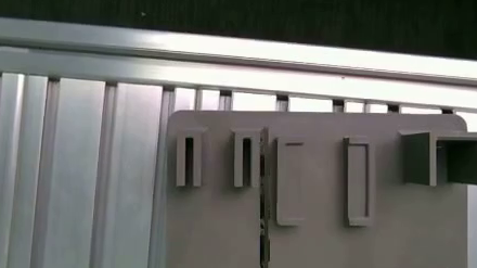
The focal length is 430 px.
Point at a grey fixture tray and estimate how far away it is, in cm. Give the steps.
Position in the image: (369, 228)
Opposite edges: (166, 241), (466, 246)
Size in the image = √((466 - 166)² + (246 - 241)²) = 300 px
Real size ≈ 20.5 cm
Depth = focal length · real size / size in the image = 430 · 20.5 / 300 = 29.4 cm
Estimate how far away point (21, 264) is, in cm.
28.9
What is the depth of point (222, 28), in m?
1.10
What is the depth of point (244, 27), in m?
1.10
